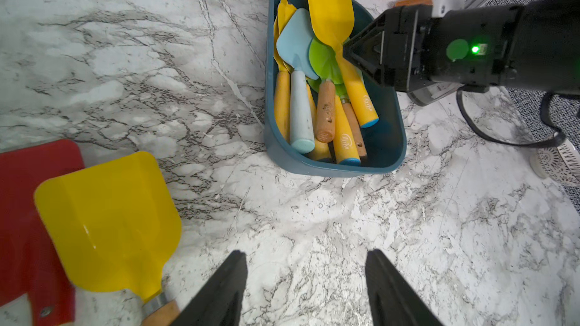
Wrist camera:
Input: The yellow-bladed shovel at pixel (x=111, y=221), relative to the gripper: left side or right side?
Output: Left.
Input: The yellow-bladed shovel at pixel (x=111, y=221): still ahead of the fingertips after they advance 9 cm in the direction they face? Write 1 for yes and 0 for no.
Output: 0
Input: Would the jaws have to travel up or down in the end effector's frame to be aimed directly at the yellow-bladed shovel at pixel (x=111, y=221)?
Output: Down.
